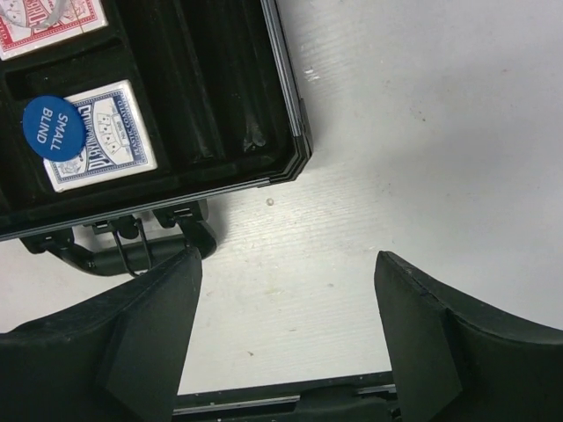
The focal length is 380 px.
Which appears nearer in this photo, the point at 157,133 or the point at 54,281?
the point at 157,133

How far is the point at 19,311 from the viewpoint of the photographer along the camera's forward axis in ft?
1.288

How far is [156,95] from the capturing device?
0.273 metres

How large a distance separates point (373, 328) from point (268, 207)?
0.137m

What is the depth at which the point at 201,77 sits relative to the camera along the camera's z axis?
25.9cm

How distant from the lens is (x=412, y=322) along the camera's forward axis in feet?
0.336

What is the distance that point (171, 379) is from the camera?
11.6 centimetres

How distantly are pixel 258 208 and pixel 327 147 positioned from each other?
7.5 cm

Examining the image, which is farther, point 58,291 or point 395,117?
point 58,291

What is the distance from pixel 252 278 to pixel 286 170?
4.88 inches

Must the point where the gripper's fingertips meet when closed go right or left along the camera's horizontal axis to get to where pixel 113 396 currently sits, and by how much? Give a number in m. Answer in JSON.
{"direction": "left", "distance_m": 0.036}

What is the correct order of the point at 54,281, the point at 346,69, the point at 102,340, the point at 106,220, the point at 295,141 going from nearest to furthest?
1. the point at 102,340
2. the point at 295,141
3. the point at 346,69
4. the point at 106,220
5. the point at 54,281

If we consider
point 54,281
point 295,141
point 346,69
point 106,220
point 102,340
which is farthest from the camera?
point 54,281

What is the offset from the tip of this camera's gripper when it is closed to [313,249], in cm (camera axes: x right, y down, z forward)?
(2.4, 1.3, 16.3)

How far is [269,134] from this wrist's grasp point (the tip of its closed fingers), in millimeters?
133

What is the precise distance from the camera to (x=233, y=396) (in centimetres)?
37.8

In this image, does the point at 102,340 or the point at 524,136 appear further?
the point at 524,136

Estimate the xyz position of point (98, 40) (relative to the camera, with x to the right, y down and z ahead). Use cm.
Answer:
(-12.7, -11.8, 26.7)

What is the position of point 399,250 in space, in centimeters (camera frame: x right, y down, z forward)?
(9.4, 3.1, 29.9)

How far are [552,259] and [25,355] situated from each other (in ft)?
1.083

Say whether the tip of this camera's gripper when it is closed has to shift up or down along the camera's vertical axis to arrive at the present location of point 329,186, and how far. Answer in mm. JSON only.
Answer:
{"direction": "up", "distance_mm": 37}

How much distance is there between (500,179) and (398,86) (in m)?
0.100

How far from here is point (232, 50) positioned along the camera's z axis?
24.7 cm

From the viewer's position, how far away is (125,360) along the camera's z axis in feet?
0.273

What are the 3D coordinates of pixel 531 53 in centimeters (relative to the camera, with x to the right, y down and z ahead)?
(16.3, -10.3, 24.1)

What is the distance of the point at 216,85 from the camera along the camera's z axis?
0.260 meters

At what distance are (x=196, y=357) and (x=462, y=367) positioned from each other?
33.8cm
